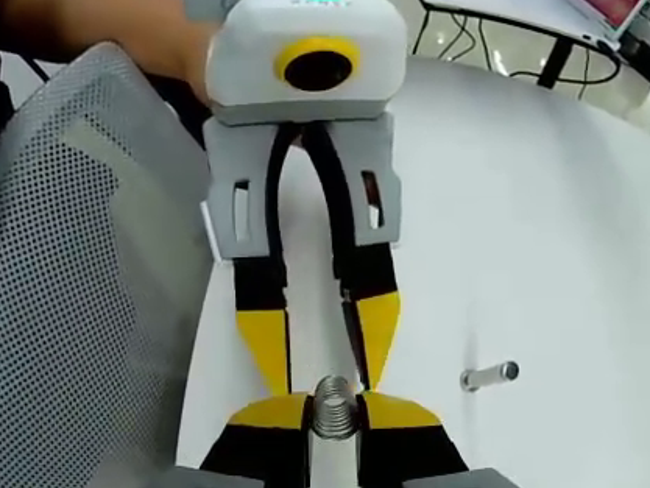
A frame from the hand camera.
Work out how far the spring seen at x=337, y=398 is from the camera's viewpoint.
11.2 cm
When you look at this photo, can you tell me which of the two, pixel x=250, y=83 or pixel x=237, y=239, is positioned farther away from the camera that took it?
pixel x=237, y=239
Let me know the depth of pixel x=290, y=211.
27.4 cm
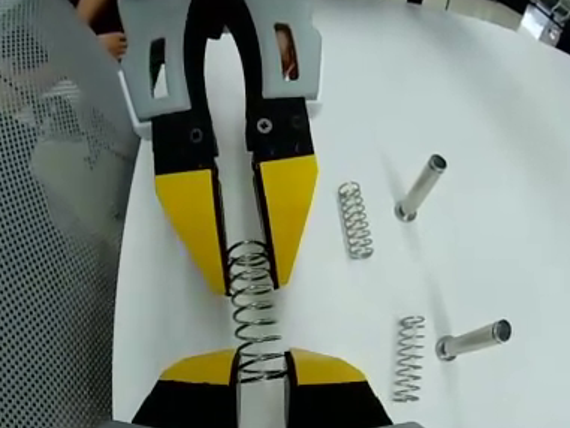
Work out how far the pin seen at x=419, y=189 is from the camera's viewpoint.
18.7 cm
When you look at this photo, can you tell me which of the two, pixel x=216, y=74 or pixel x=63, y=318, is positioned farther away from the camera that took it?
pixel x=216, y=74
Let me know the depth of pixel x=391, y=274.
19.3 cm
